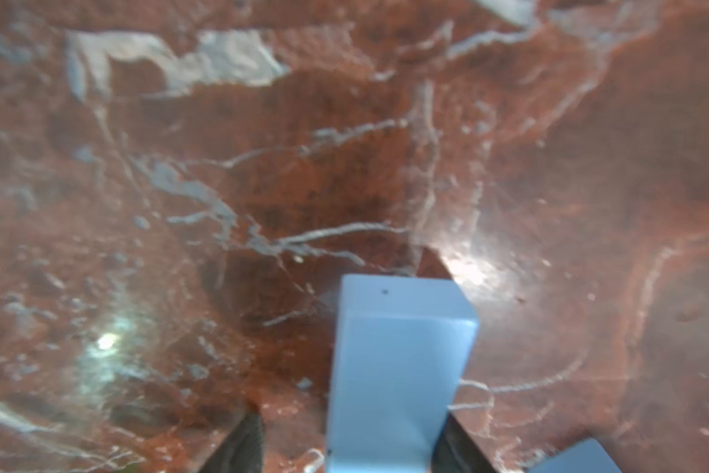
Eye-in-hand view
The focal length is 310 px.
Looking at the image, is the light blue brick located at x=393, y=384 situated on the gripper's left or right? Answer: right
